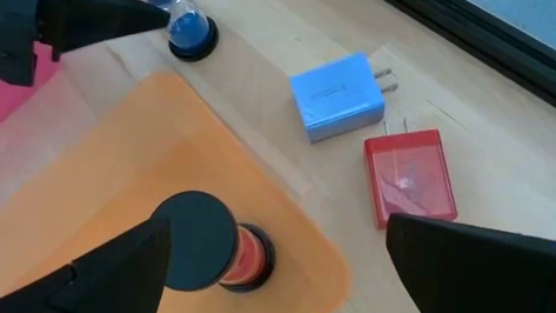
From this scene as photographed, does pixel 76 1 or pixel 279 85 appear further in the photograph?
pixel 279 85

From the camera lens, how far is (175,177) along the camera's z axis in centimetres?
29.8

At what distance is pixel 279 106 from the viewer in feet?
0.99

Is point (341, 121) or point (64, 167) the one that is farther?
point (64, 167)

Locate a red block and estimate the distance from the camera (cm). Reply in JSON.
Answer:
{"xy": [408, 174], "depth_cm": 24.1}

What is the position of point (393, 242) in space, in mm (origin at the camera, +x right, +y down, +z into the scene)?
(31, 24, 107)

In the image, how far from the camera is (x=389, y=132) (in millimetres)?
279

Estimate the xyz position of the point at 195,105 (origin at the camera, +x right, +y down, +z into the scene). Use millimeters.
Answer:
(-70, -43, 318)

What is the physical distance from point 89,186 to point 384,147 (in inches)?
9.28

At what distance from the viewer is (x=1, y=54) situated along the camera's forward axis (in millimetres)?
188

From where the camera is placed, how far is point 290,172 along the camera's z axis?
0.927 feet

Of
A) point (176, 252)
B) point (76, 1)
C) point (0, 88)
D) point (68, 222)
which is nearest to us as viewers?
point (176, 252)

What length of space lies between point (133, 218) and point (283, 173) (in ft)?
0.41

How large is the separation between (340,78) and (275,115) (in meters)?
0.06

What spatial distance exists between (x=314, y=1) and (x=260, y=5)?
4.8cm

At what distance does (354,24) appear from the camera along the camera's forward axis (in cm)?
31.7

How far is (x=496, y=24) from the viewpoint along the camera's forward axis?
27.4 cm

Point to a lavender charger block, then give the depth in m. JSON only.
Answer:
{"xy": [336, 95], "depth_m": 0.267}

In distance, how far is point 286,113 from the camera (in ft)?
0.98

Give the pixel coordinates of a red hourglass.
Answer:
(248,254)
